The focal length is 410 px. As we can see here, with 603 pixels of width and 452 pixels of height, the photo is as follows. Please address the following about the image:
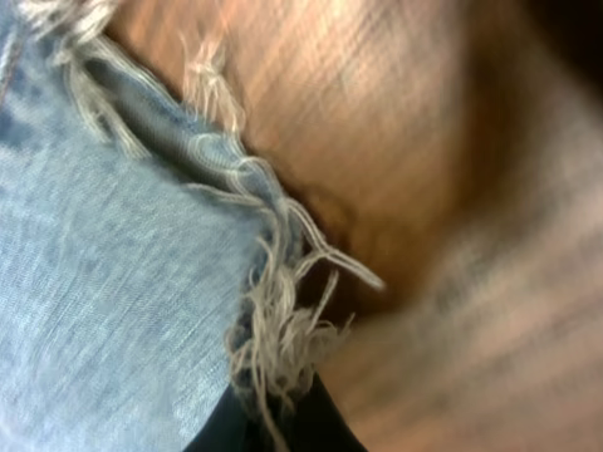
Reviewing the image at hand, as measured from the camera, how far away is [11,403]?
14.7 centimetres

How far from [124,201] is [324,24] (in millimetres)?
62

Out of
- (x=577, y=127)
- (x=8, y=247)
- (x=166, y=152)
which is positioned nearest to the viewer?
(x=577, y=127)

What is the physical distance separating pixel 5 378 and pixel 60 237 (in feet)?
0.252

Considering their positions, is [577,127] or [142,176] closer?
[577,127]

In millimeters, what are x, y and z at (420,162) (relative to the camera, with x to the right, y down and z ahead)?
(20, -11, 72)

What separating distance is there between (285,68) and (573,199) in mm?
52

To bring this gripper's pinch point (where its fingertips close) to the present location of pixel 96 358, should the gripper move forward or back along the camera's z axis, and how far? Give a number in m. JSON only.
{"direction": "forward", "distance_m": 0.029}

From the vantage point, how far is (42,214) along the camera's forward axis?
4.14 inches

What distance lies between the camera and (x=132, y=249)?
4.03 inches

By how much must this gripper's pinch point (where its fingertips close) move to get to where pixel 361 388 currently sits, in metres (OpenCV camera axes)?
(0.021, 0.006, 0.007)

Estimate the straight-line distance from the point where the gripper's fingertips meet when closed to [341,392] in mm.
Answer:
21

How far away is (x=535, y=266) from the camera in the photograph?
0.075 m

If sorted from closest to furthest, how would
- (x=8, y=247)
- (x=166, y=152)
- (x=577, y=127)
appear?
(x=577, y=127) → (x=166, y=152) → (x=8, y=247)

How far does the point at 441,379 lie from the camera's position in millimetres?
94

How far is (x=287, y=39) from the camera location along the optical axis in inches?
2.67

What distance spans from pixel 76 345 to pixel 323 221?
0.095 meters

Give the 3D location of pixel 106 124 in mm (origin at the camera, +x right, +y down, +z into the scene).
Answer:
(-44, -23, 89)

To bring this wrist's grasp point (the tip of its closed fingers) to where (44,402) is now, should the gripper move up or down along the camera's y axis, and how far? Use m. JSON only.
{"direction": "down", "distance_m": 0.029}

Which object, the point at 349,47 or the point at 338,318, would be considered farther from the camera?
the point at 338,318

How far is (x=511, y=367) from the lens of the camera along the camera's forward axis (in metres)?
0.087

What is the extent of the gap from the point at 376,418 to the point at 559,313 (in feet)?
0.171

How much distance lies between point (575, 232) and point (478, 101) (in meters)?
0.028

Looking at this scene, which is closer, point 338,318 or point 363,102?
point 363,102

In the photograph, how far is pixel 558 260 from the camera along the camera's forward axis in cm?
7.3

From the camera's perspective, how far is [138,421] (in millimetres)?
128

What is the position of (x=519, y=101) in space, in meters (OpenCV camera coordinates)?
(0.033, -0.019, 0.063)
